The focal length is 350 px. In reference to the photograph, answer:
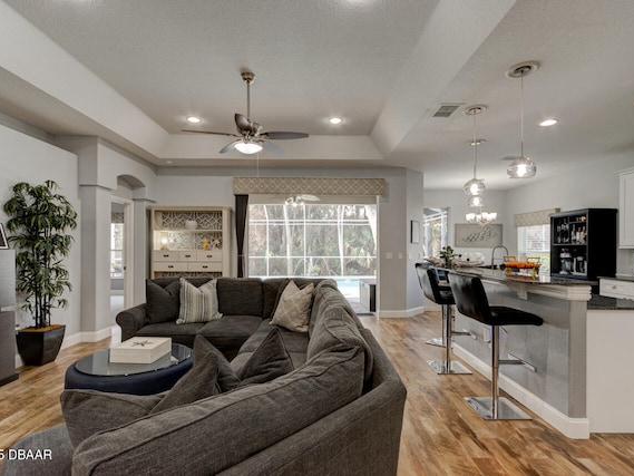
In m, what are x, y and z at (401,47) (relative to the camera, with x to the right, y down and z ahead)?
(0.74, -1.65, 3.05)

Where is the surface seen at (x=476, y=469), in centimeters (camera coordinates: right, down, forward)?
(90, 131, 198)

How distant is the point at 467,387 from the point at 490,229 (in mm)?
5940

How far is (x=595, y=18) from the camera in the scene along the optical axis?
207cm

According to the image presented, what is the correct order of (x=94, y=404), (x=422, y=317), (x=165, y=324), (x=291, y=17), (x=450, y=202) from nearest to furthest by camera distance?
(x=94, y=404), (x=291, y=17), (x=165, y=324), (x=422, y=317), (x=450, y=202)

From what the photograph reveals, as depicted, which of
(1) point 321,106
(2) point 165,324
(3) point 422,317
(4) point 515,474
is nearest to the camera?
(4) point 515,474

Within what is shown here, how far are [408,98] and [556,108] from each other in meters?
1.44

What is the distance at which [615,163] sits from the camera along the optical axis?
5.27 meters

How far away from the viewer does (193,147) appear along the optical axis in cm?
557

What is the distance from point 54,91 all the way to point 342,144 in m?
3.64

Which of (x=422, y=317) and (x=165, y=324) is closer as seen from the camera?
(x=165, y=324)

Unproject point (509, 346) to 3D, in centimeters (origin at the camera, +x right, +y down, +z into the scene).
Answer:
(169, 95, 308)

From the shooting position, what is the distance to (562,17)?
81.2 inches

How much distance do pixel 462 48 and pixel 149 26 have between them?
94.4 inches

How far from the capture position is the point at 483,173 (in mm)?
6343

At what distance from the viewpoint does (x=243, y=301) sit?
3.89 m

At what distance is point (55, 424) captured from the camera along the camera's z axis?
249cm

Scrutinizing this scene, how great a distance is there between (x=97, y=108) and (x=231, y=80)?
1547 mm

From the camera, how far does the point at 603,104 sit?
3.35m

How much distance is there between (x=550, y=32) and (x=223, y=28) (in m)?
2.32

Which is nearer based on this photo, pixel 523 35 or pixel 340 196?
pixel 523 35

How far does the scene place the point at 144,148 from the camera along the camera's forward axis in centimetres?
505
